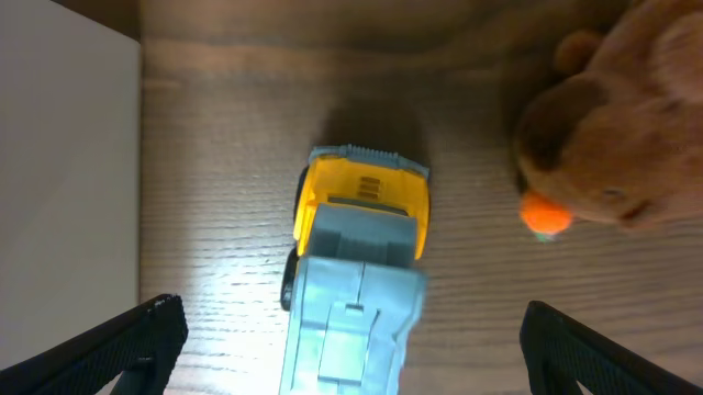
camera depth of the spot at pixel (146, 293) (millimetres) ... 202
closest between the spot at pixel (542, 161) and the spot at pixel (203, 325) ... spot at pixel (542, 161)
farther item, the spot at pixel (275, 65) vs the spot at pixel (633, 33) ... spot at pixel (275, 65)
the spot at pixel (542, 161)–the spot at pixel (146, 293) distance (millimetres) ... 216
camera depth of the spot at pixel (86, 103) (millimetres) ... 151
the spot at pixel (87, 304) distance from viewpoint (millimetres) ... 158
